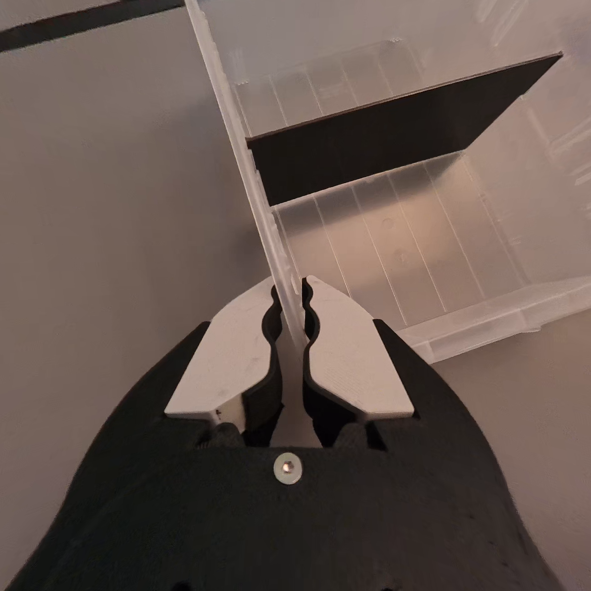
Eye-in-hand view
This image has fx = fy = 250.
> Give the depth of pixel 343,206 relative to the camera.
0.214 m
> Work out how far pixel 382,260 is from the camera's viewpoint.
0.208 m
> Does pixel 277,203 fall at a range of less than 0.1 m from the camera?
No
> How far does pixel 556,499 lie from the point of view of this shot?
0.180 m
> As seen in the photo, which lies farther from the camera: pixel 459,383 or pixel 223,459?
Pixel 459,383
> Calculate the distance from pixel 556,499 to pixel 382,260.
0.213 m
